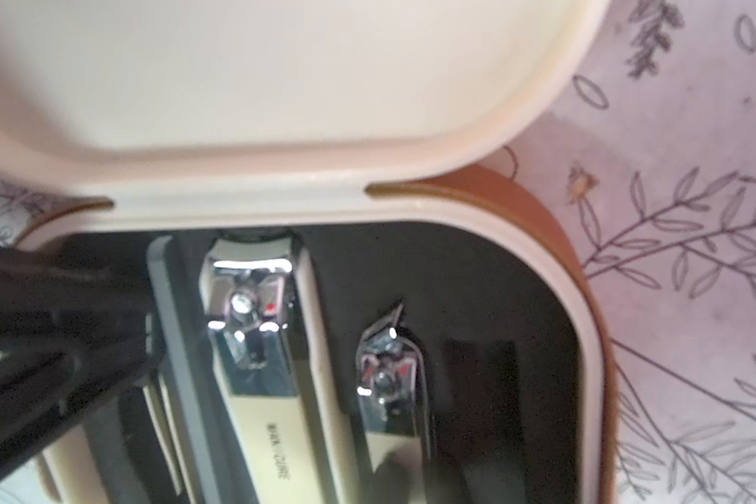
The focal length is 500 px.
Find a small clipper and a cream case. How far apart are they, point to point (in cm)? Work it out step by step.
Small clipper: at (258, 279), depth ≈ 8.4 cm
Cream case: at (223, 1), depth ≈ 7.0 cm
Difference across the image ≈ 3.8 cm
Depth difference = 8.4 - 7.0 = 1.4 cm
Total distance = √(difference across the image² + depth difference²) = √(3.8² + 1.4²) = 4.0 cm
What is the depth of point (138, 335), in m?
0.091
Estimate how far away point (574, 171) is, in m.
0.085
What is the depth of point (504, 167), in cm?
8.6
